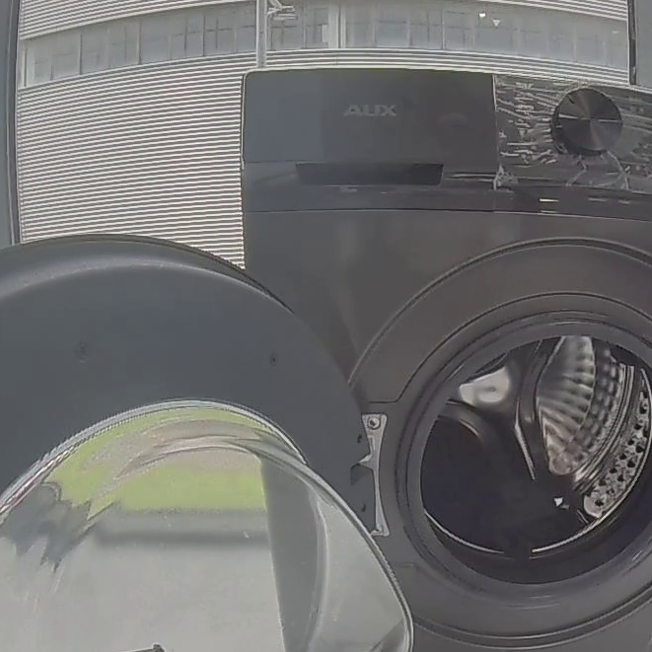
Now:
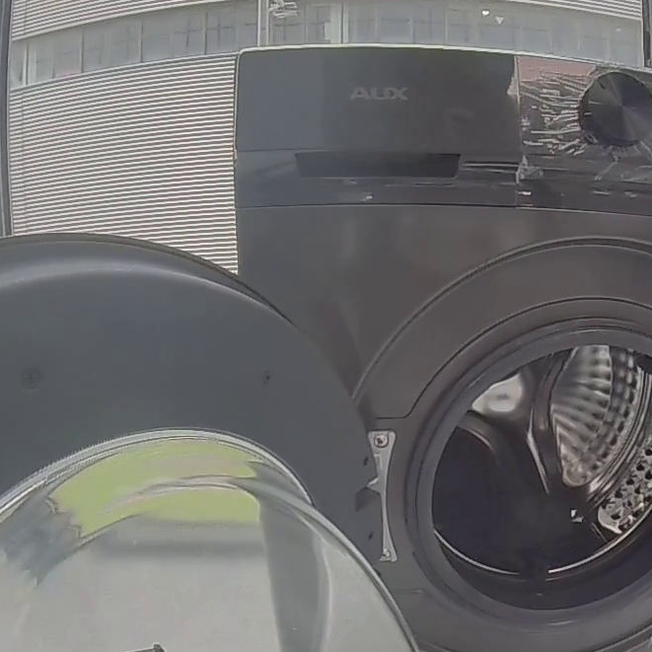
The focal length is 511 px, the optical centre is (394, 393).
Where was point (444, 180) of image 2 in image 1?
[430, 187]
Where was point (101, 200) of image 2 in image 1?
[104, 199]
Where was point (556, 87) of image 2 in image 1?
[531, 102]
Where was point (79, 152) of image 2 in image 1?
[86, 156]
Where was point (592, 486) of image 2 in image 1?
[577, 475]
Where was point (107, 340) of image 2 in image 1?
[144, 322]
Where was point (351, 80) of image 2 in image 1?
[347, 98]
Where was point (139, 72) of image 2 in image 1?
[144, 79]
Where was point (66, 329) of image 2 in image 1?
[112, 312]
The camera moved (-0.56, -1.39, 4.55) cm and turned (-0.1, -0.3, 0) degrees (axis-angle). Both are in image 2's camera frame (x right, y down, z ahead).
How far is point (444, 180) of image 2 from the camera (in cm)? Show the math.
Match in image 1: (430, 187)
Lens distortion: too large to triangulate
Estimated depth ≈ 36.7 cm
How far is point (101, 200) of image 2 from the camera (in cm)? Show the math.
Match in image 1: (104, 199)
Lens distortion: too large to triangulate
Estimated depth ≈ 97.0 cm
